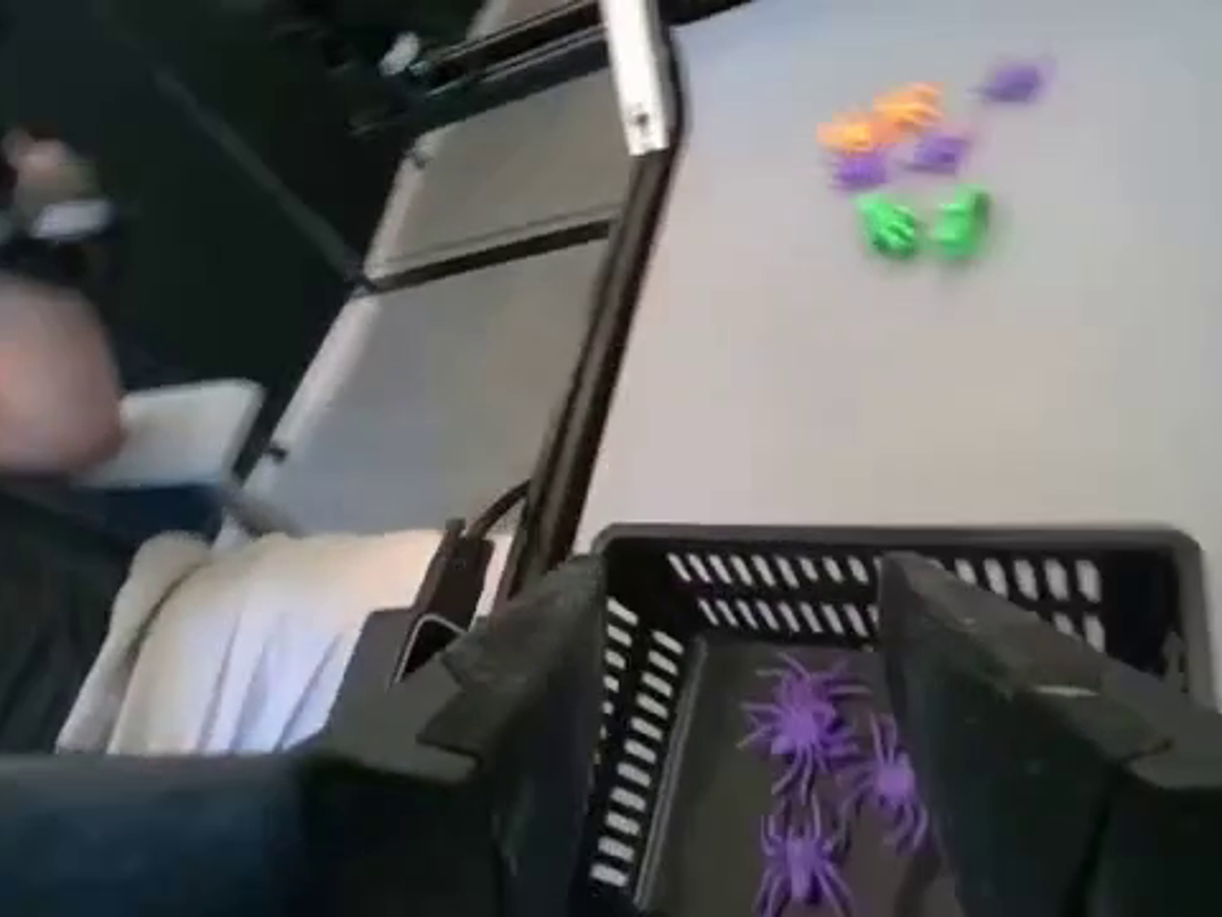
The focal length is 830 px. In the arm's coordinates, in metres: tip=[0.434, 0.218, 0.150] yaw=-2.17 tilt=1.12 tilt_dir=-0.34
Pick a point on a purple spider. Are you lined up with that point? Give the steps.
Purple spider: pixel (803, 849)
Spot straight below the gripper: (977, 869)
Offset right in the picture ≈ -0.043 m
Offset up in the picture ≈ 0.007 m
Picture right, in the arm's axes = (cos(yaw), sin(yaw)) = (cos(-2.17), sin(-2.17)) = (-0.564, -0.826)
Picture up, in the arm's axes = (-sin(yaw), cos(yaw)) = (0.826, -0.564)
Move = offset right × picture right + offset up × picture up = -0.043 × (-0.564, -0.826) + 0.007 × (0.826, -0.564) = (0.030, 0.032) m
Target = tip + move = (0.434, 0.218) + (0.030, 0.032) = (0.464, 0.250) m
Distance to move = √(0.030² + 0.032²) = 0.044 m
Lined up (within 0.02 m)? 0.044 ≥ 0.02, so no
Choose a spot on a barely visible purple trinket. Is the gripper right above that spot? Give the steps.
Barely visible purple trinket: pixel (938, 149)
Spot straight below the gripper: (977, 869)
Offset right in the picture ≈ 0.050 m (as if seen from straight overhead; perspective puts the point's pixel left of the landing spot)
Offset up in the picture ≈ 0.272 m
Picture right, in the arm's axes = (cos(yaw), sin(yaw)) = (cos(-2.17), sin(-2.17)) = (-0.564, -0.826)
Picture up, in the arm's axes = (-sin(yaw), cos(yaw)) = (0.826, -0.564)
Move = offset right × picture right + offset up × picture up = 0.050 × (-0.564, -0.826) + 0.272 × (0.826, -0.564) = (0.196, -0.195) m
Target = tip + move = (0.434, 0.218) + (0.196, -0.195) = (0.630, 0.023) m
Distance to move = √(0.196² + (-0.195)²) = 0.276 m
Lined up (within 0.02 m)? 0.276 ≥ 0.02, so no
